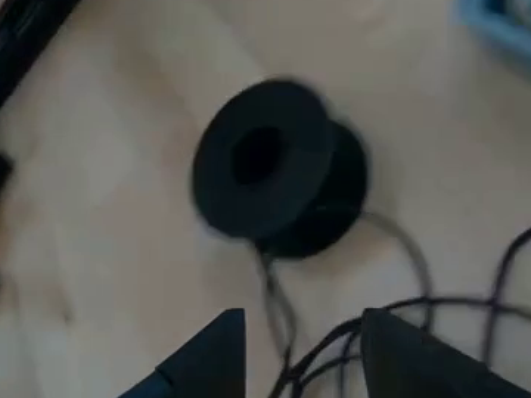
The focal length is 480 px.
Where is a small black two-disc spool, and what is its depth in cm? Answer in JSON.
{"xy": [279, 164], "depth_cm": 18.0}
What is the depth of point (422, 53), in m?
0.19
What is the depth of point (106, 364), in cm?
25.2
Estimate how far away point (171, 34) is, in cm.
29.5
